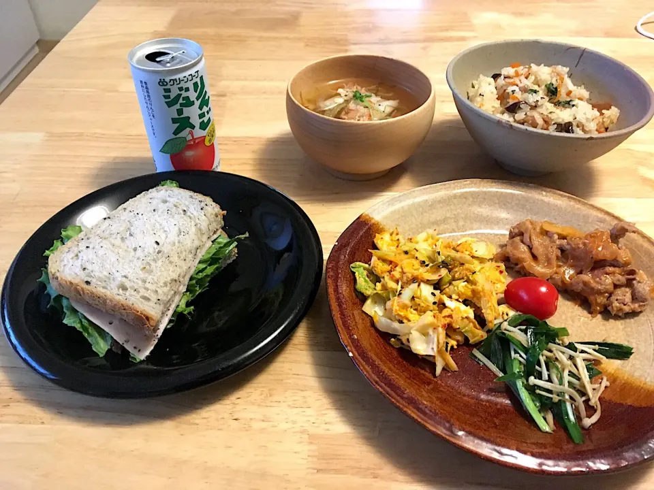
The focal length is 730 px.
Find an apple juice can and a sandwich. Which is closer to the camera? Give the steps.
Apple juice can: pixel (175, 104), depth ≈ 52.2 cm
Sandwich: pixel (137, 268), depth ≈ 47.1 cm
Comparison: 47.1 < 52.2
Answer: sandwich
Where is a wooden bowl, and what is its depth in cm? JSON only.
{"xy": [360, 136], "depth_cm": 54.1}
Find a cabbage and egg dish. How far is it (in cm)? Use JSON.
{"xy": [432, 292], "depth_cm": 47.9}
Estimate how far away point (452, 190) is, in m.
0.551
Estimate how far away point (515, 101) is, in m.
0.583
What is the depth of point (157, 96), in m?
0.516
